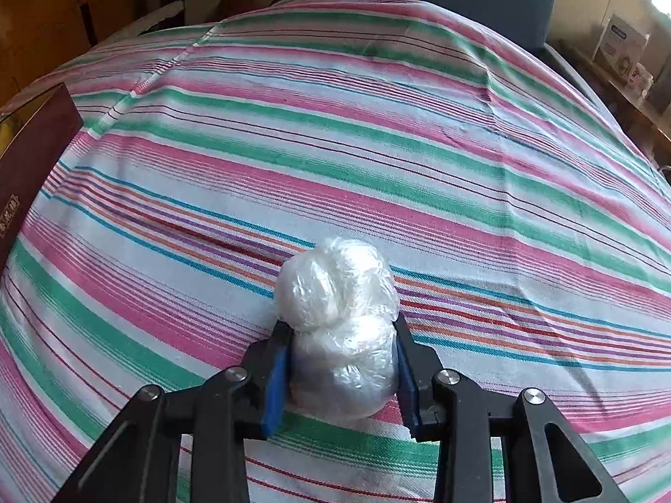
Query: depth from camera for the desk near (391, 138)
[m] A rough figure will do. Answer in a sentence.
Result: The estimated depth of the desk near (391, 138) from the camera is 0.19 meters.
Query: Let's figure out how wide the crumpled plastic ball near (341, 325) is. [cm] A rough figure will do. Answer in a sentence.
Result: The real width of the crumpled plastic ball near (341, 325) is roughly 3 centimeters.
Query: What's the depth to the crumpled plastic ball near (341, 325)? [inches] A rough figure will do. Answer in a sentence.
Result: The crumpled plastic ball near (341, 325) is at a depth of 4 inches.
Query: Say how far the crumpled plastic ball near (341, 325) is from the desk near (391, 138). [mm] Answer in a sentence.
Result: As the crow flies, the crumpled plastic ball near (341, 325) to the desk near (391, 138) is 142 millimeters.
